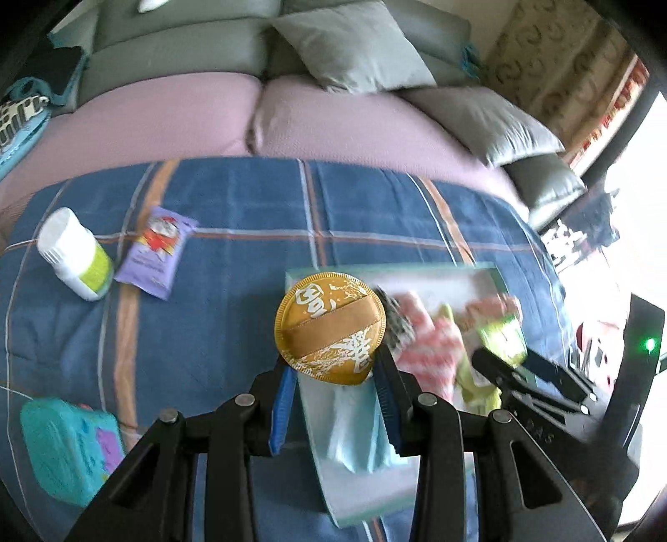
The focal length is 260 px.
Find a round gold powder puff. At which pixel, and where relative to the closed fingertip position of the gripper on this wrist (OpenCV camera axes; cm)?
[330, 327], offset (0.0, -1.8, -2.8)

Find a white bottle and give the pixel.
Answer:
[74, 253]

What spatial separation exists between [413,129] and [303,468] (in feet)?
2.204

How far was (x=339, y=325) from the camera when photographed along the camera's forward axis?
104 millimetres

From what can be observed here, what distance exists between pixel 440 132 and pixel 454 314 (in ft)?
1.756

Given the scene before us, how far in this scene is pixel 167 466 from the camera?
0.044 meters

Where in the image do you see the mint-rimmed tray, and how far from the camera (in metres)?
(333, 496), 0.169 metres

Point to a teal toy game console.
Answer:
[68, 450]

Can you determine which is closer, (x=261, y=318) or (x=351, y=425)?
(x=351, y=425)

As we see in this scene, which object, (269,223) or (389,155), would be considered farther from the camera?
(389,155)

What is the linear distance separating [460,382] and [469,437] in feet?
0.641

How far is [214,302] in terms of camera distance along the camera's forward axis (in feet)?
0.742

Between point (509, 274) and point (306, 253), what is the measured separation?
0.328 metres

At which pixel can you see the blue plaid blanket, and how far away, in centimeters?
(233, 259), 25.2 centimeters

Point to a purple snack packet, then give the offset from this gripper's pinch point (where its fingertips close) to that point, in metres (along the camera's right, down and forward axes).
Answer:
[156,252], offset (-0.175, -0.069, 0.081)

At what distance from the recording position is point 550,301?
34.2cm

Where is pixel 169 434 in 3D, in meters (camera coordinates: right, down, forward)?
(-0.049, 0.044, 0.056)

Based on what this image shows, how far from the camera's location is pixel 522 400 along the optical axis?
106 mm

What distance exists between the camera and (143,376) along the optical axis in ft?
0.574

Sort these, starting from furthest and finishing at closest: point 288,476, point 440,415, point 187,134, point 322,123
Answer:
point 322,123 → point 187,134 → point 288,476 → point 440,415

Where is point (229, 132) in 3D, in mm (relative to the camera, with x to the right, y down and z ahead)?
(-197, -294, 394)

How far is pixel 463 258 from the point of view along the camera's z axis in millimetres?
341

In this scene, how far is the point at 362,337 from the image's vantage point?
10.7cm
